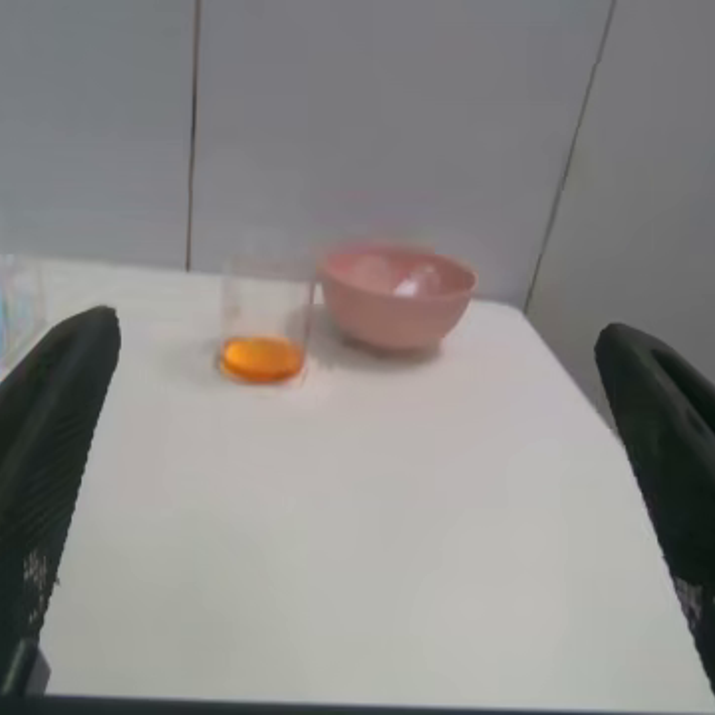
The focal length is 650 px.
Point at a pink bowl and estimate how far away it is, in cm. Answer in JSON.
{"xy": [398, 310], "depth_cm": 54.3}
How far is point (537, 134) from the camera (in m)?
0.678
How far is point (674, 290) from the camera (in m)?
0.764
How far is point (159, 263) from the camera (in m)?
0.737
